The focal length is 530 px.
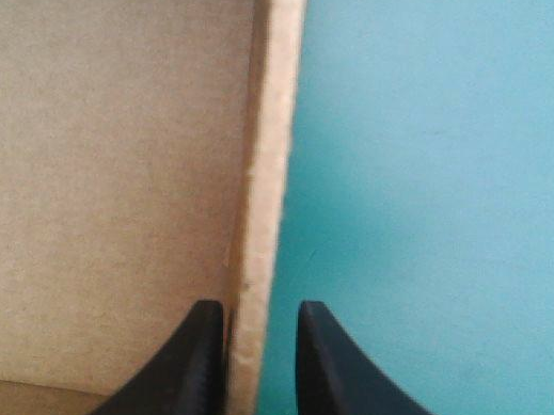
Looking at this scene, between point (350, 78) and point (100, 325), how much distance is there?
0.13 metres

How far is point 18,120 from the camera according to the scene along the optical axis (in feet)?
0.63

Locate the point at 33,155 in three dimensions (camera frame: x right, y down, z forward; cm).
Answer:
(-9.0, -1.9, 19.2)

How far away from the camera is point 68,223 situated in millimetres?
195

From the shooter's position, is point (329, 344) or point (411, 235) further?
point (411, 235)

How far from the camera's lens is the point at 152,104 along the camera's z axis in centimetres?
18.8

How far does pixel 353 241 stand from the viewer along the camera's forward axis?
193 millimetres

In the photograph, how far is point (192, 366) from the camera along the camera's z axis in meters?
0.09

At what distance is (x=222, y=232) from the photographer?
0.19 m

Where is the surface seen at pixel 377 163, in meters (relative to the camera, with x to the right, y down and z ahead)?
(0.036, -0.016, 0.189)

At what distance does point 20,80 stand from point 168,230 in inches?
3.00

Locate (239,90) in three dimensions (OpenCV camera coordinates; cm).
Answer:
(-1.3, -4.2, 18.6)

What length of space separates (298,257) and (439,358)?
0.06m

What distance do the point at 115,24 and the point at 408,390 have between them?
6.70 inches

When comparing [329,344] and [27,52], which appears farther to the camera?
[27,52]

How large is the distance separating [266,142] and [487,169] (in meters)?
0.13

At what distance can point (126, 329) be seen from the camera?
19.9 cm

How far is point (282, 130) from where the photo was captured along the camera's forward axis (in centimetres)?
8.1

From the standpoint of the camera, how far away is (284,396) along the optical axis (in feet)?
0.66

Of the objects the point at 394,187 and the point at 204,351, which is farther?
the point at 394,187

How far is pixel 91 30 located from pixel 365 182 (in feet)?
0.37
